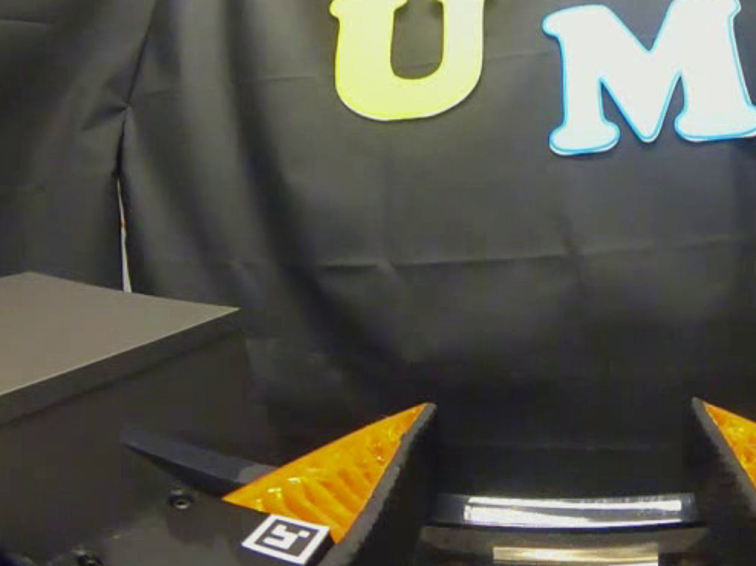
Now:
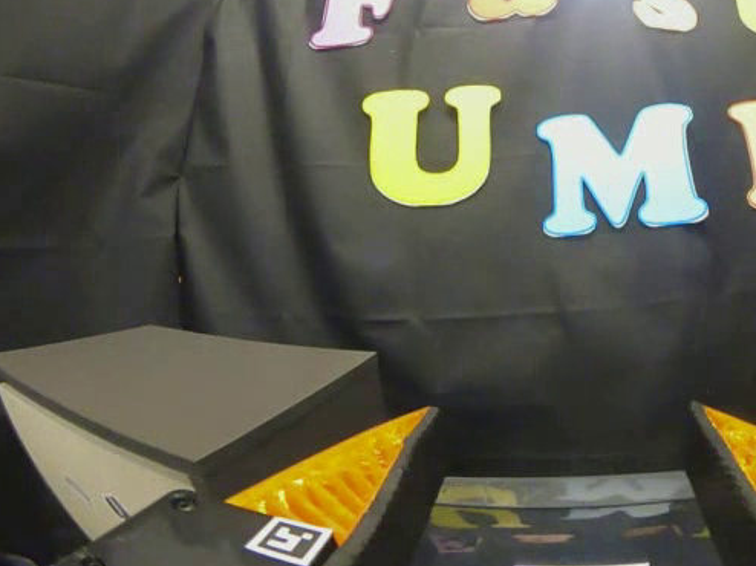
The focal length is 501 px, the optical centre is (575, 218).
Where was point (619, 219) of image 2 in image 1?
[648, 131]
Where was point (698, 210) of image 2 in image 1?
[752, 121]
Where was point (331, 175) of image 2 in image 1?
[291, 89]
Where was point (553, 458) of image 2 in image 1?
[562, 447]
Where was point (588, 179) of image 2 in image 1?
[608, 82]
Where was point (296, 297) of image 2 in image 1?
[246, 239]
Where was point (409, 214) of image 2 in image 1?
[380, 131]
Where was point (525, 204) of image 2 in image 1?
[527, 113]
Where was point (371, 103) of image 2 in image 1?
[340, 4]
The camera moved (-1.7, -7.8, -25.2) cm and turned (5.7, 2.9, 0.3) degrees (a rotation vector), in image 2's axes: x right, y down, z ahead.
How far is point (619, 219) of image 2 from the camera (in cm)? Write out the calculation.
In image 1: (648, 131)
Lens distortion: too large to triangulate
Depth ≈ 105.1 cm
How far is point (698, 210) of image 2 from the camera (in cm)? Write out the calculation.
In image 1: (752, 121)
Lens distortion: too large to triangulate
Depth ≈ 105.4 cm
